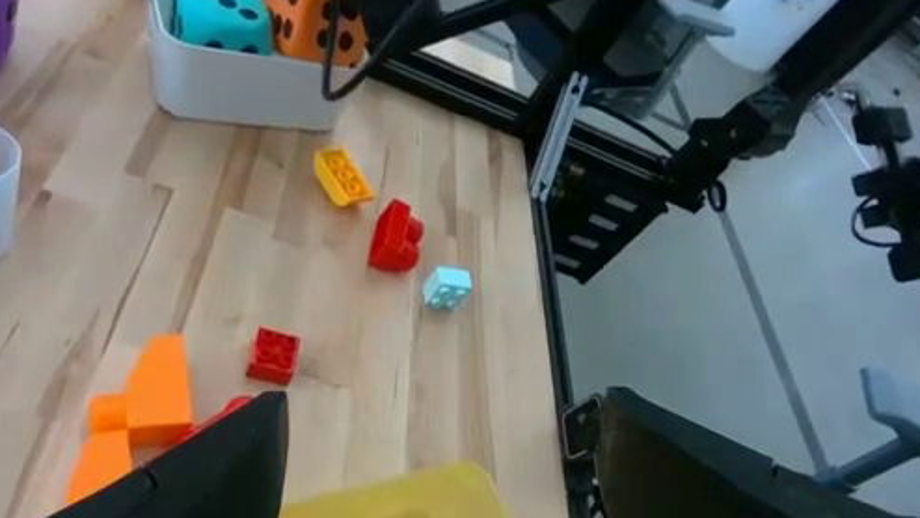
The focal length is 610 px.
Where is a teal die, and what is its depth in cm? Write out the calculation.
Pixel: (216, 13)
Endpoints: (173, 7), (269, 19)
Size in pixels = √((269 − 173)² + (19 − 7)²) = 97 px
Actual size ≈ 8.1 cm
Depth = focal length × actual size ÷ size in pixels = 610 × 8.1 ÷ 97 = 50.9 cm
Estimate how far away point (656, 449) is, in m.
0.083
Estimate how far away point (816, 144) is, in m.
3.687
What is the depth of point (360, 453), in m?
0.432
